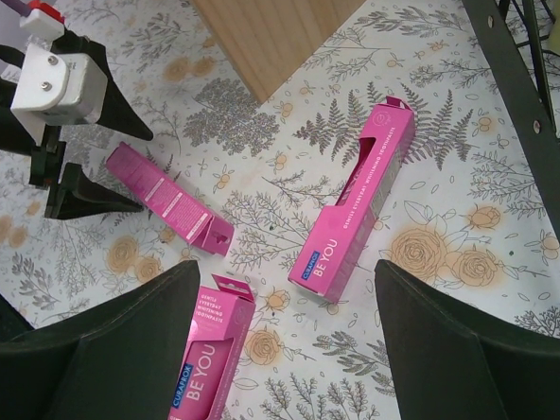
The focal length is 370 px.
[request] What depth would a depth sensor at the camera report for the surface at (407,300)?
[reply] About 107mm.
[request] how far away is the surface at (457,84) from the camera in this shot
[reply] About 321mm.
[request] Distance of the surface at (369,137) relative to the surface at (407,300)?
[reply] About 204mm.
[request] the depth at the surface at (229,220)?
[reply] About 354mm.
